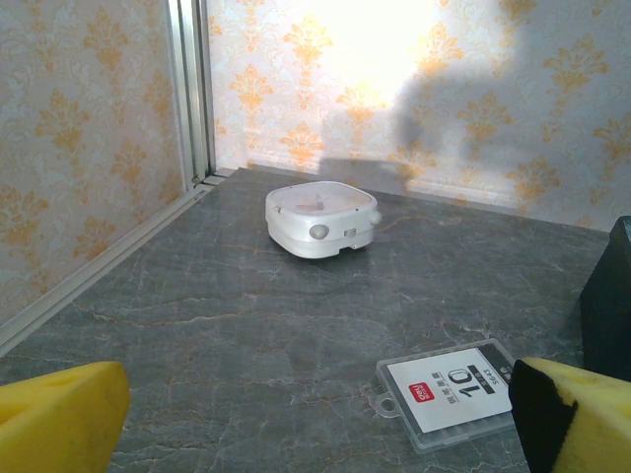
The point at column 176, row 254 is 0.000 m above the work surface.
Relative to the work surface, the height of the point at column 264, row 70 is 0.122 m.
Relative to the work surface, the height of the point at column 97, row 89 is 0.114 m.
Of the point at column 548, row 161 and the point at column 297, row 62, the point at column 297, row 62 is higher.
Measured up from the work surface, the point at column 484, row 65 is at 0.152 m.
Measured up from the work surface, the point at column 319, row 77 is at 0.120 m.
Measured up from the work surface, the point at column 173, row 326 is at 0.000 m.
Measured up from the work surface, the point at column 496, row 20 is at 0.194 m.
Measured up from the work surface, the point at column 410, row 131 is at 0.070 m.
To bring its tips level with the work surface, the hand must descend 0.121 m.
